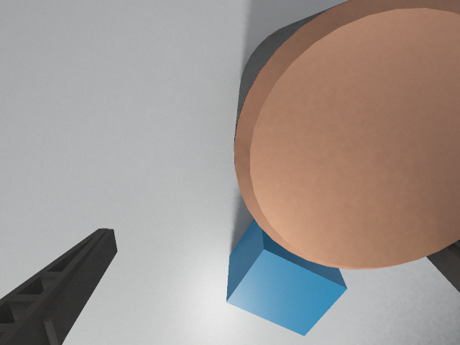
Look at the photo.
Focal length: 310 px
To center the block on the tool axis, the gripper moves 1.5 cm to the right and 6.2 cm down.
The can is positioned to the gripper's right.
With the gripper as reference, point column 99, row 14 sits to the left.
